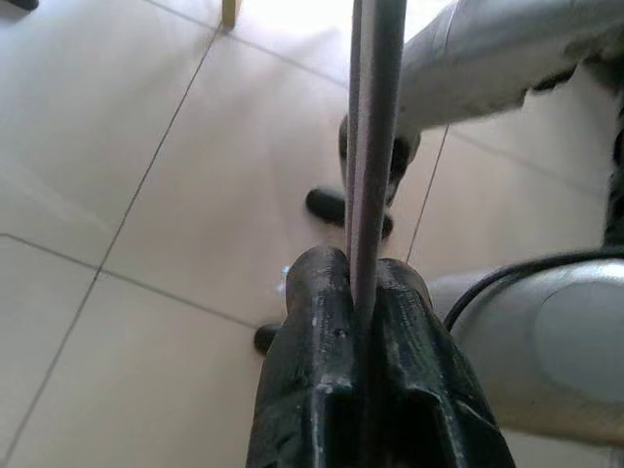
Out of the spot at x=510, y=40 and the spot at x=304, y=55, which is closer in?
spot at x=510, y=40
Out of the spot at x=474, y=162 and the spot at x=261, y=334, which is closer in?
spot at x=261, y=334
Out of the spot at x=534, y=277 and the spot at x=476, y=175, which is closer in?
spot at x=534, y=277
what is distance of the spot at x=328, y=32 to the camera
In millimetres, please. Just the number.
836
